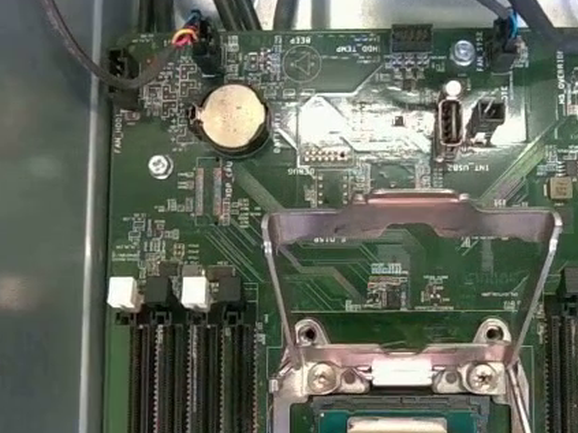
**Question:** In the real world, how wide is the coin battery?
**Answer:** roughly 2.1 cm

